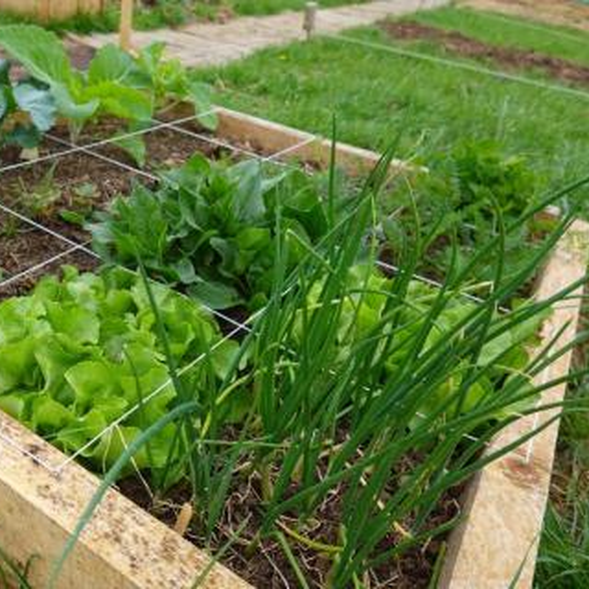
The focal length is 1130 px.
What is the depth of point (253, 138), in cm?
285.5
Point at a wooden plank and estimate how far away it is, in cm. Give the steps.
Pixel: (300, 144)
Opposite edges: (219, 122), (422, 170)
Apparent size = sqrt((422 - 219)^2 + (170 - 122)^2) = 209 px
Actual size: about 52.1 cm
Depth = focal length * actual size / apparent size = 1130 * 52.1 / 209 = 281.7 cm
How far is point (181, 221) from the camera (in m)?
2.048
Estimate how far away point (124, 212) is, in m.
2.057
